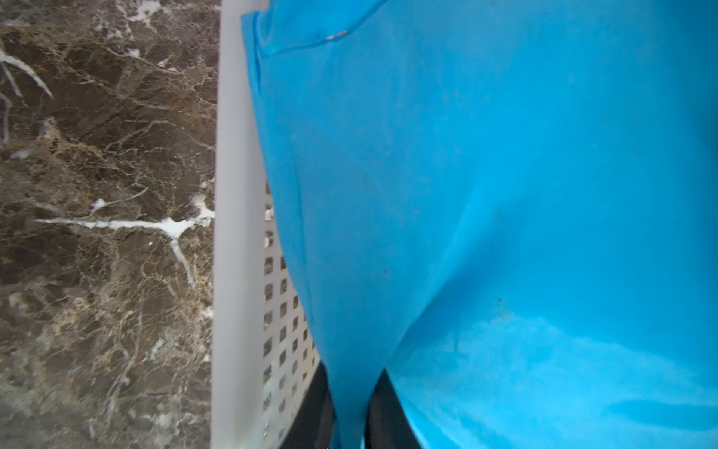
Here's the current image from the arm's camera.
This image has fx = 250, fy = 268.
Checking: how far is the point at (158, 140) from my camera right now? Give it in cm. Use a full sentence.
The estimated depth of the point at (158, 140) from the camera is 18.9 centimeters.

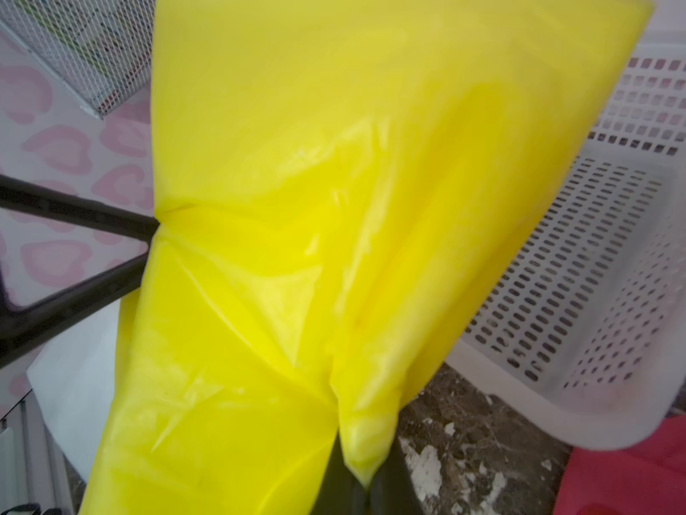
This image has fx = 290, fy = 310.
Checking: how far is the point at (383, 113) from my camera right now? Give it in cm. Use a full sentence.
The estimated depth of the point at (383, 113) from the camera is 6.0 centimeters.

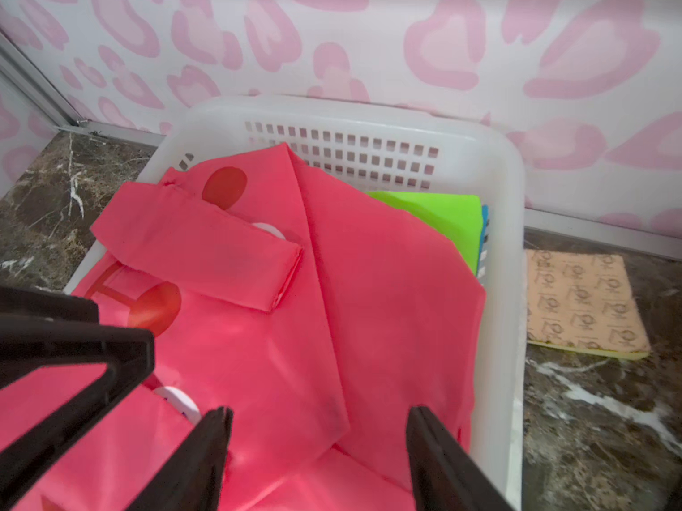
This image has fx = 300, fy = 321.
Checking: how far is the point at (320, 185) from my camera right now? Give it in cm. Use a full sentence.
The estimated depth of the point at (320, 185) from the camera is 18.4 centimeters.

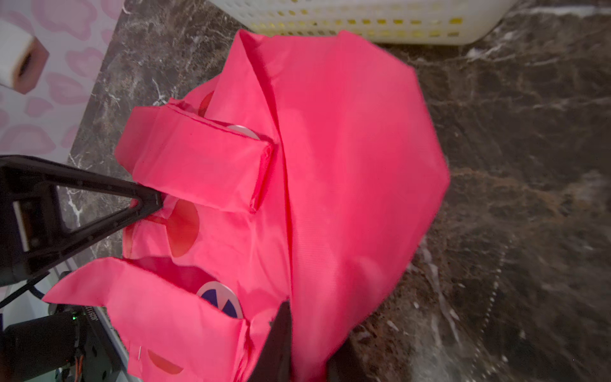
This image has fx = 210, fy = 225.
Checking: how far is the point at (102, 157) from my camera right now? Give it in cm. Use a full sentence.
The estimated depth of the point at (102, 157) from the camera is 35.9 centimeters.

